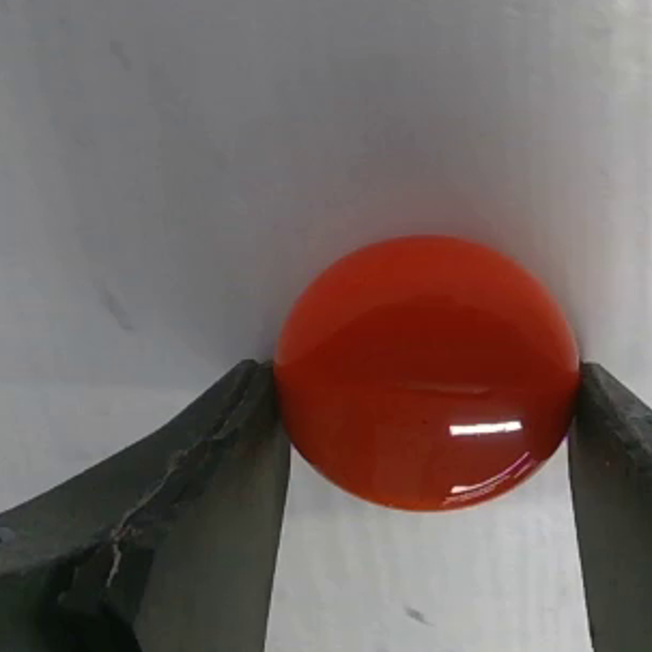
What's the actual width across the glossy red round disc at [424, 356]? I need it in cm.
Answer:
4.6 cm
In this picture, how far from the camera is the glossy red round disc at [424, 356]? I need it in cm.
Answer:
12.3 cm
